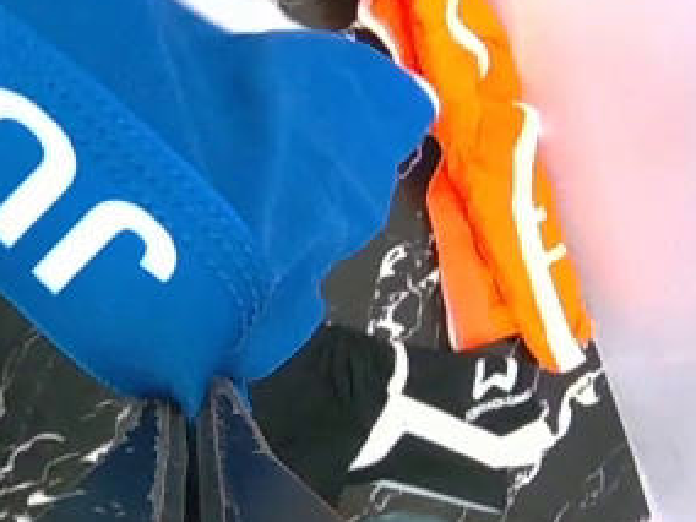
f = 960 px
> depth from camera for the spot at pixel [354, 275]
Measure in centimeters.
55.9
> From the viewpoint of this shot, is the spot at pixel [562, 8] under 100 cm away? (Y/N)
Y
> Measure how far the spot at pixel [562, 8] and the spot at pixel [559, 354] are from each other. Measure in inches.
8.5
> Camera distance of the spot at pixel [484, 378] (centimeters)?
61.1
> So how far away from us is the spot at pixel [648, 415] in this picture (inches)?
27.2
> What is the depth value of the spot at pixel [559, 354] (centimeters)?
64.2
